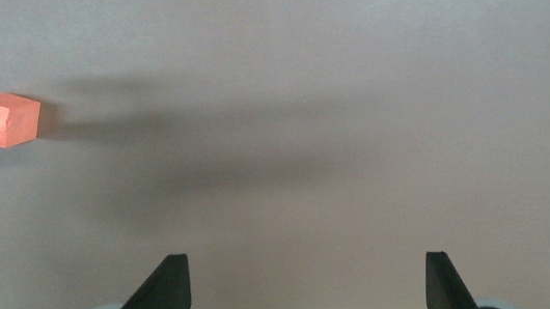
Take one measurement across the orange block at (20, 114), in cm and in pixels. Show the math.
Real span ≈ 7.4 cm
Endpoints: (20, 96), (20, 143)
Span in the image = 143 - 96 = 47 px
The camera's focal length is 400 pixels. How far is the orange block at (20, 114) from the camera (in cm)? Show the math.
Depth = focal length × real span / span in the image = 400 × 7.4 / 47 = 63.0 cm
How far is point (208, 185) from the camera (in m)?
0.665
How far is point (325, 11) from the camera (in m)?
0.598
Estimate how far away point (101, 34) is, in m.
0.628
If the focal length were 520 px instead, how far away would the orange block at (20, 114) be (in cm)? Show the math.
Depth = focal length × real span / span in the image = 520 × 7.4 / 47 = 81.9 cm
